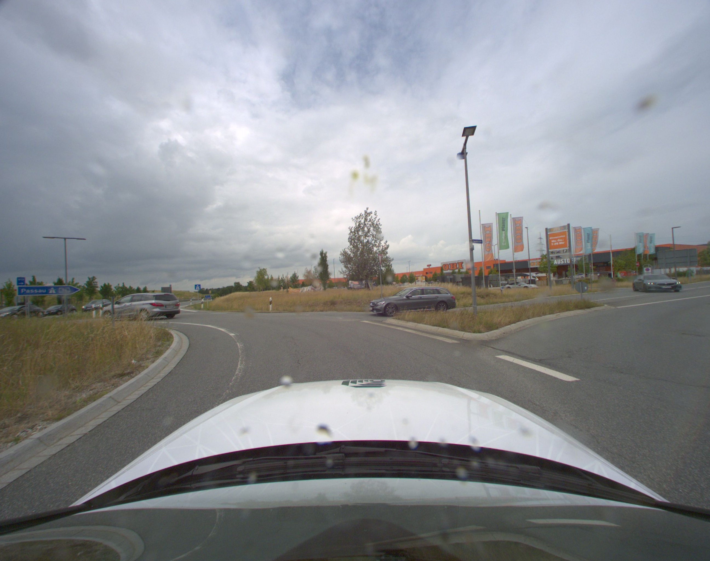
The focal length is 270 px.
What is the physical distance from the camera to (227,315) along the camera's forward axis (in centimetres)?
1703

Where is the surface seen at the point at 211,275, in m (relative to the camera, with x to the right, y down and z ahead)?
(-24.68, -0.62, 44.26)

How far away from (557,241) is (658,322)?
80.7 ft

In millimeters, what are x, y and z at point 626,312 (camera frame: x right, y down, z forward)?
(11529, 1437, 11501)

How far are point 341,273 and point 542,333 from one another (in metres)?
28.8

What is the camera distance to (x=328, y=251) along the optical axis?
40.9 metres

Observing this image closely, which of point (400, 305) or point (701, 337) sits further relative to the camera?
point (400, 305)

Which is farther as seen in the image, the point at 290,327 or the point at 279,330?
the point at 290,327

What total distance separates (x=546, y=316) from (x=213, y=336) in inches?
481

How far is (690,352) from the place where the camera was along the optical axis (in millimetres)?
5356

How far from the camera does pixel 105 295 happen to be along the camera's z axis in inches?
2713

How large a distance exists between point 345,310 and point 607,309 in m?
13.4

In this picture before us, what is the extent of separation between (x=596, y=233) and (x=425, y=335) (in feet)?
184

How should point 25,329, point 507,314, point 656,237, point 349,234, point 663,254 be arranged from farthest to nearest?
point 656,237, point 663,254, point 349,234, point 507,314, point 25,329

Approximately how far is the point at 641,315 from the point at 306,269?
63218mm

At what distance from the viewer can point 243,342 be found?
7.53 m

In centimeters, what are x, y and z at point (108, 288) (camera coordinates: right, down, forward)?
(-6525, 239, 6887)

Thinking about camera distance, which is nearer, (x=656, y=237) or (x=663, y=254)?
(x=663, y=254)

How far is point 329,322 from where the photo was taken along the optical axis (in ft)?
36.8

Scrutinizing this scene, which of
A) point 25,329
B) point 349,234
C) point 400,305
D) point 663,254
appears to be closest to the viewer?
point 25,329

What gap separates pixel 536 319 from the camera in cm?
981

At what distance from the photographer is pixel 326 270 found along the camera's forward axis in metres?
40.7

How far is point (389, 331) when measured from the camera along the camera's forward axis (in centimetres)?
848
